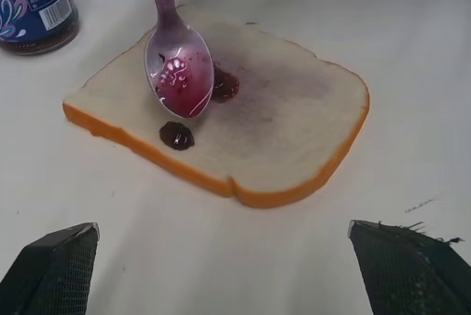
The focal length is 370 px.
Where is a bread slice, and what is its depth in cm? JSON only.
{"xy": [270, 144], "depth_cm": 17.7}
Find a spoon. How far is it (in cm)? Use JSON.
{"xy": [179, 64], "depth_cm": 16.0}
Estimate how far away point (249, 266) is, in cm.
15.2
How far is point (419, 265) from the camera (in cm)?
7.1
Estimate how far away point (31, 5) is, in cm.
21.4
